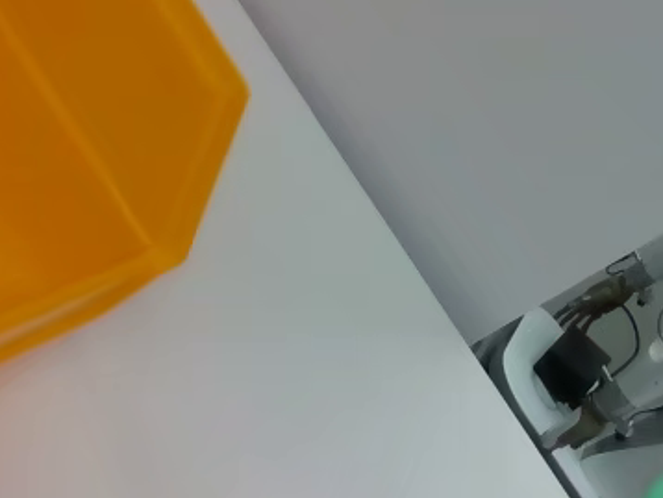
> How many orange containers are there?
There is one orange container.
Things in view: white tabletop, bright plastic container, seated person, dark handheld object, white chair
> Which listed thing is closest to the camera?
Container
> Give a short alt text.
Tilted view of an orange container on a white surface
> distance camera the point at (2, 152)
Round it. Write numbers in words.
forty-one centimetres
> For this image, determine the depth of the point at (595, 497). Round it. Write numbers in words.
two hundred eight centimetres
